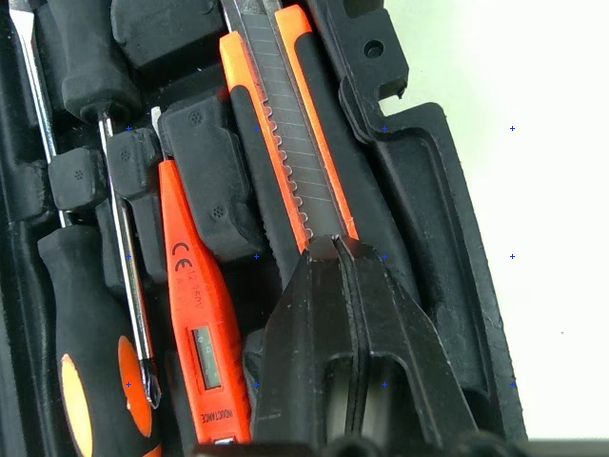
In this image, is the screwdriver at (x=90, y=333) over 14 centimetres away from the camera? no
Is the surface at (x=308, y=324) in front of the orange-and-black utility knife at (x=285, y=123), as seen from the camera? yes
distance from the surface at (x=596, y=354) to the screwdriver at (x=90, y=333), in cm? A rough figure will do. approx. 14 centimetres
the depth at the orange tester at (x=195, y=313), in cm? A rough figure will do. approx. 10 centimetres
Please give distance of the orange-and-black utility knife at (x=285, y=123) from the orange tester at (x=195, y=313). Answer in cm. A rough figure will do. approx. 6 centimetres
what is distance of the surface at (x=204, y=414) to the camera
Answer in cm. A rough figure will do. approx. 9 centimetres
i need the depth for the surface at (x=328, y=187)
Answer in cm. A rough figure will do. approx. 10 centimetres
